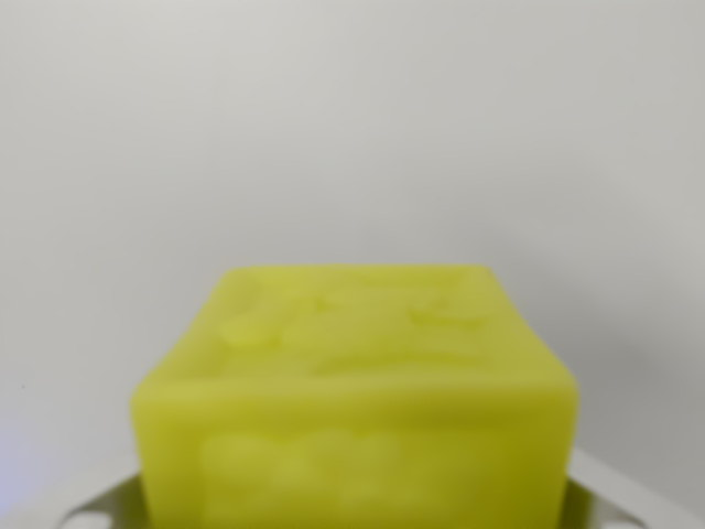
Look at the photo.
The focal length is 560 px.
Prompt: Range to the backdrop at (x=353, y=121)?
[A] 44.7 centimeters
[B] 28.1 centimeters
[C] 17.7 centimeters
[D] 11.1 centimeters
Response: [B] 28.1 centimeters

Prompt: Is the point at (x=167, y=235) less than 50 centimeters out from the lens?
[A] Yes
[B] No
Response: [A] Yes

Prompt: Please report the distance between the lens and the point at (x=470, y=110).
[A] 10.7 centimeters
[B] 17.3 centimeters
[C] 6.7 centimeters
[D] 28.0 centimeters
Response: [D] 28.0 centimeters

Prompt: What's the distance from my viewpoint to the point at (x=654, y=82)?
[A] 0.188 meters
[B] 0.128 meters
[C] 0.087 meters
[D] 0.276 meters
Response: [D] 0.276 meters

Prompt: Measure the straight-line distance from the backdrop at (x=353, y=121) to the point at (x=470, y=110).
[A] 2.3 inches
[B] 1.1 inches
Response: [A] 2.3 inches

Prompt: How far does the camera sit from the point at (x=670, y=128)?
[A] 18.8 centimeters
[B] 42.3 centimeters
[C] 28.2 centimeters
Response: [C] 28.2 centimeters

